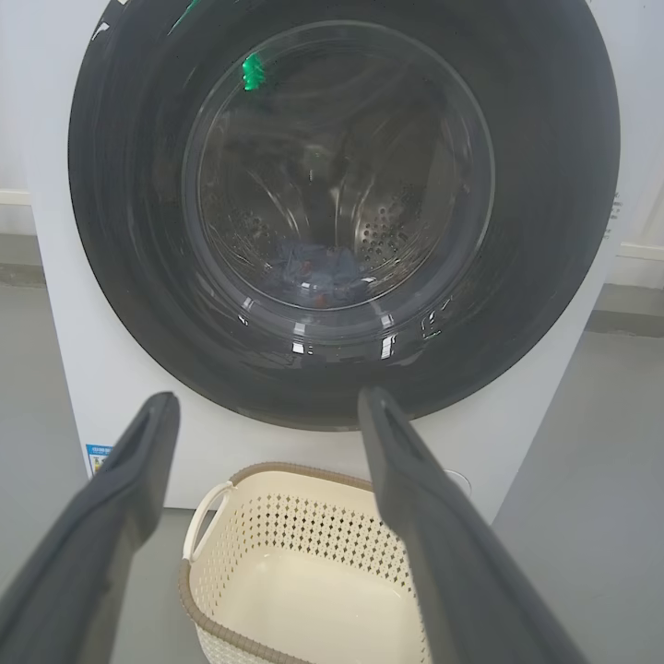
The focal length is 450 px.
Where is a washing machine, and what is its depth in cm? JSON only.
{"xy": [337, 173], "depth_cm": 46.1}
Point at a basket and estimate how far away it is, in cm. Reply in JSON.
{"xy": [296, 582], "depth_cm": 57.5}
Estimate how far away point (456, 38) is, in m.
0.349
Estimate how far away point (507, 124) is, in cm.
37.8
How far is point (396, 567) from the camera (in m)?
0.554
